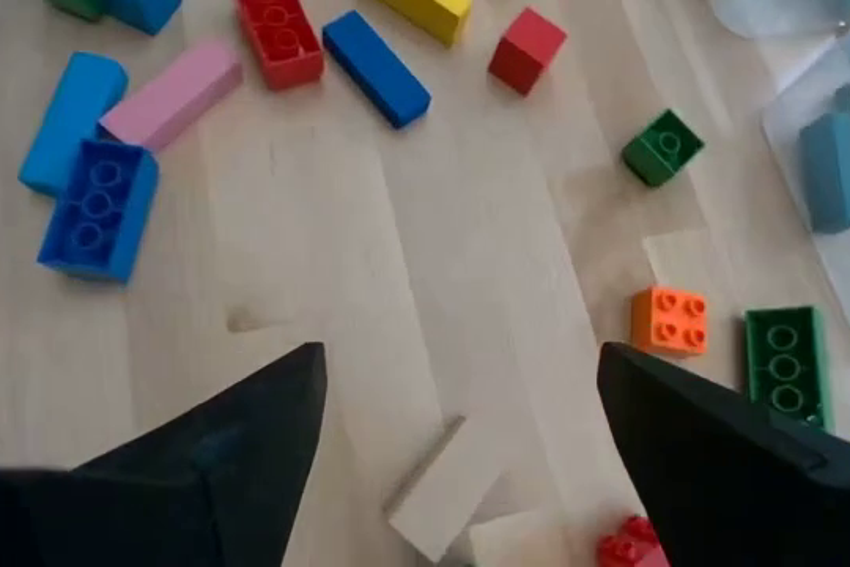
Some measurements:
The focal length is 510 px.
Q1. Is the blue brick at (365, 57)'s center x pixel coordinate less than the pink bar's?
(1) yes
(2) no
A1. 2

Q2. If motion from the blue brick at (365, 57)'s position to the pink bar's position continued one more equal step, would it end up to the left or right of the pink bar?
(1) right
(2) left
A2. 2

